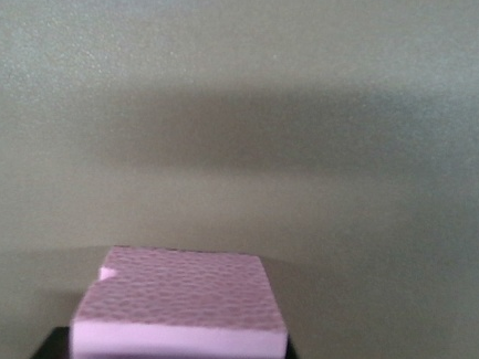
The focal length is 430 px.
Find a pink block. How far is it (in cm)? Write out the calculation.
Position in the image: (179, 334)
Edge pixels: (72, 352), (283, 352)
Apparent span = 283 - 72 = 211 px
Actual span ≈ 5.9 cm
Distance = focal length * actual span / apparent span = 430 * 5.9 / 211 = 12.0 cm
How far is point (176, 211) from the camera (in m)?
0.17
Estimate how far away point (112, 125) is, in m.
0.16
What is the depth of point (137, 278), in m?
0.15
